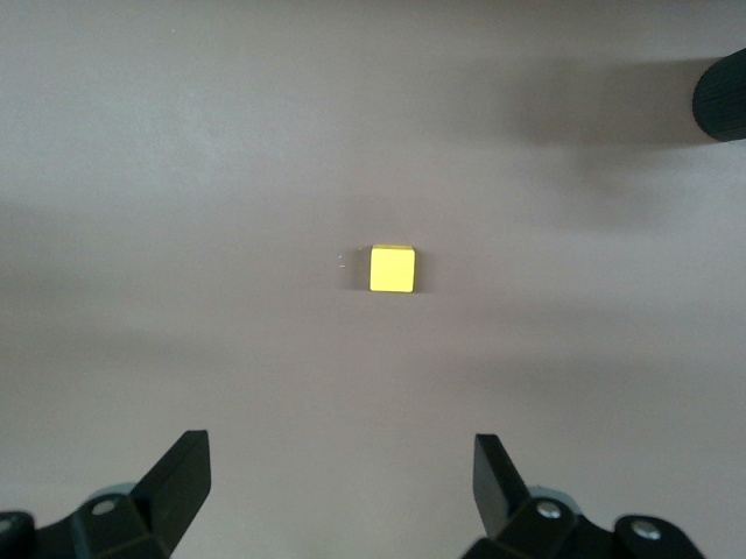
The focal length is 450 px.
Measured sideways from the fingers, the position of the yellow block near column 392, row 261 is 1.3 inches right.
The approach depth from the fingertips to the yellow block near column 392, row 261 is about 14.2 inches.
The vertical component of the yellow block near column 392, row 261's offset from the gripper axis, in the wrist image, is 1.6 inches up.
